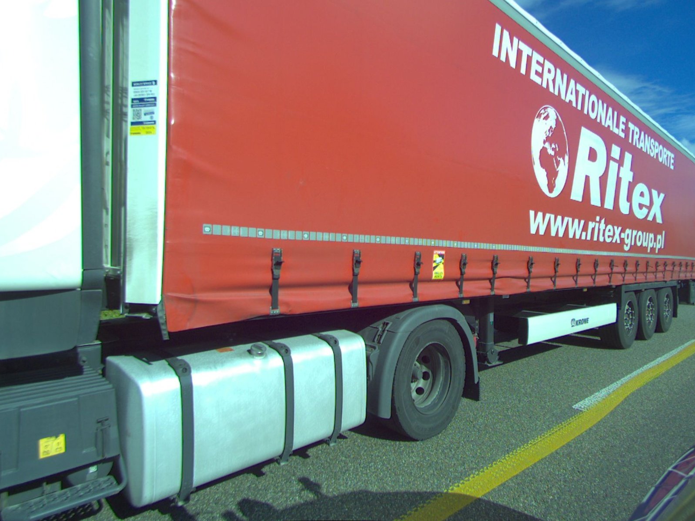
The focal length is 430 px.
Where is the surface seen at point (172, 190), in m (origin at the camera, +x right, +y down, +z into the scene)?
(-0.91, -0.35, 2.20)

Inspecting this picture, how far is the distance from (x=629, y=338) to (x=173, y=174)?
7719 millimetres

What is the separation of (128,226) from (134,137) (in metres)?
0.40

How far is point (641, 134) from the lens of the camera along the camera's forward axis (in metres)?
7.36

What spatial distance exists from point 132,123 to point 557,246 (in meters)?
4.75

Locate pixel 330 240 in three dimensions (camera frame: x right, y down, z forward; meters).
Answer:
(-0.12, -0.13, 2.96)

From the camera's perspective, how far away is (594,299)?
25.1 feet

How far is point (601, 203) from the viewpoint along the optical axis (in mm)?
6024

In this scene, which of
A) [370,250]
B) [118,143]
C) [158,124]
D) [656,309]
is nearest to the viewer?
[118,143]

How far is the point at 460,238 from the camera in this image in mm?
3761

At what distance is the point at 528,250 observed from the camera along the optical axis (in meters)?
5.12

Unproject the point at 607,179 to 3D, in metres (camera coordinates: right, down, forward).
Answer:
(3.70, -1.12, 6.26)

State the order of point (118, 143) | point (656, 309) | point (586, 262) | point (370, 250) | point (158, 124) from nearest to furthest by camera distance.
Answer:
point (118, 143), point (158, 124), point (370, 250), point (586, 262), point (656, 309)

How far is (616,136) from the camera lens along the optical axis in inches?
255

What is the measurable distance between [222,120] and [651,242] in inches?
324

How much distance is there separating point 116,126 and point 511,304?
16.5 feet

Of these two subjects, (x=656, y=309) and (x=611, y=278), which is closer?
(x=611, y=278)

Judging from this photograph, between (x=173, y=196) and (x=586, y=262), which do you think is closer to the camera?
(x=173, y=196)

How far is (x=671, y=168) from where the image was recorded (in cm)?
887

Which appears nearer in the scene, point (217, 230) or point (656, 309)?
point (217, 230)

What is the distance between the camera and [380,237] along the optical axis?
3.04 m

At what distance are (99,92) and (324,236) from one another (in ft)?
4.53

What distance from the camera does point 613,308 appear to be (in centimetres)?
676
